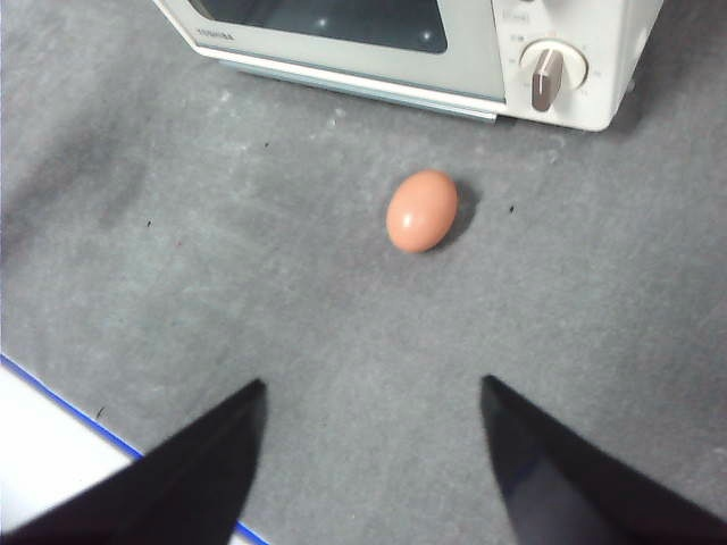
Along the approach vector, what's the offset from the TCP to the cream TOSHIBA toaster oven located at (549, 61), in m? About 0.184 m.
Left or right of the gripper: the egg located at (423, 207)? I'd say right.
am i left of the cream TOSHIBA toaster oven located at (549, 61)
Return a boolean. True
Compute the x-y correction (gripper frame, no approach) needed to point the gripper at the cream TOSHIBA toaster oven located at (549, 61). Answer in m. Move the gripper 0.091 m right and 0.077 m up.
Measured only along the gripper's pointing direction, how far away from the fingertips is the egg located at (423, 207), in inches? Looks like 8.3 in.
